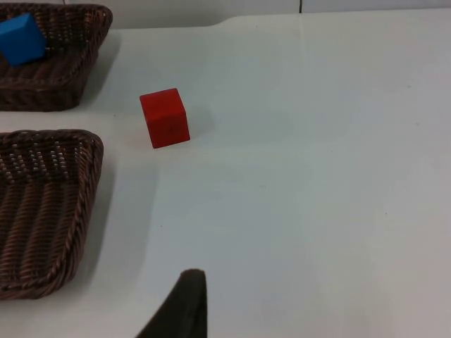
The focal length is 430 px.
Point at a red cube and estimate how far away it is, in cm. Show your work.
Pixel: (165, 114)
Edge pixels: (159, 92), (173, 144)
Size in pixels = √((173 - 159)² + (144 - 92)²) = 54 px
Physical size ≈ 6.6 cm
Depth = focal length × physical size / size in pixels = 430 × 6.6 / 54 = 52.6 cm
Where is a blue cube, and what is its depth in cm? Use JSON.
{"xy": [22, 41], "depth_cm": 62.0}
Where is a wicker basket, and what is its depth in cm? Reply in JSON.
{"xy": [51, 168], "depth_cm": 49.5}
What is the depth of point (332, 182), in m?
0.495
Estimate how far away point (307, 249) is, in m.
0.440
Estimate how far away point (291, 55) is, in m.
0.657
